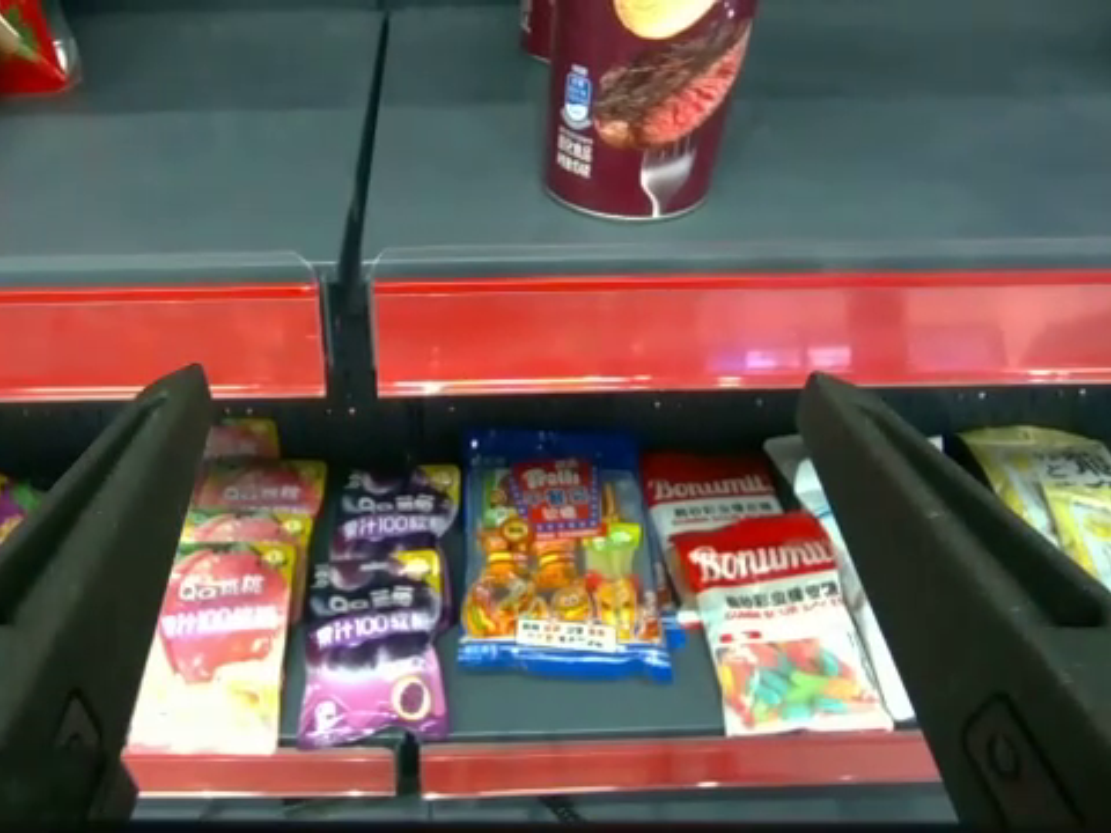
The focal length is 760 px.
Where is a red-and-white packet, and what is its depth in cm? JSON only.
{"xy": [795, 679], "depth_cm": 58.0}
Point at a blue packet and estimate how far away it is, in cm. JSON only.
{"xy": [558, 614], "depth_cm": 60.1}
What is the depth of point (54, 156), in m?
0.345
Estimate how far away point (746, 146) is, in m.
0.329
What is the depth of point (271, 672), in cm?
60.6
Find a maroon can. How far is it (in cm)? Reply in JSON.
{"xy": [646, 54], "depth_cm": 24.2}
